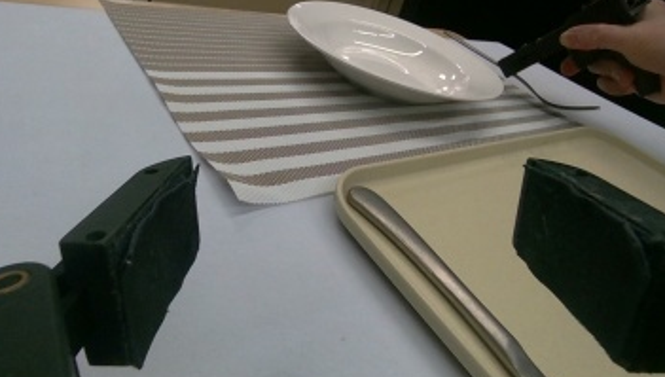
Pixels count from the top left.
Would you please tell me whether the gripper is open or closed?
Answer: The gripper is open.
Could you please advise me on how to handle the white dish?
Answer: Grip its rim gently.
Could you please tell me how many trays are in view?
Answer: There is one tray in view.
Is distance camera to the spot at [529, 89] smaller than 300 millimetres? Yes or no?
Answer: No
